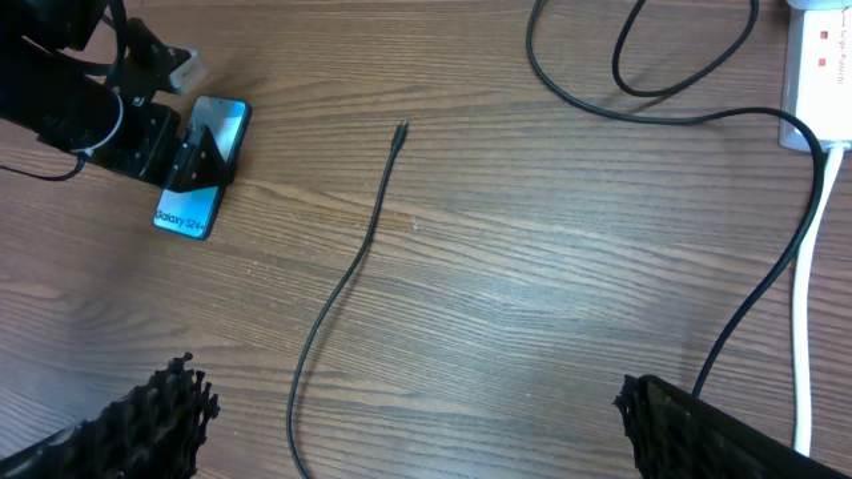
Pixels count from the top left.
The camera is 38 centimeters above the table.
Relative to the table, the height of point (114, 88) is 14 centimeters.
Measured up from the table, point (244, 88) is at 0 centimeters.
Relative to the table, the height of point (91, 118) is 15 centimeters.
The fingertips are 28 centimeters off the table.
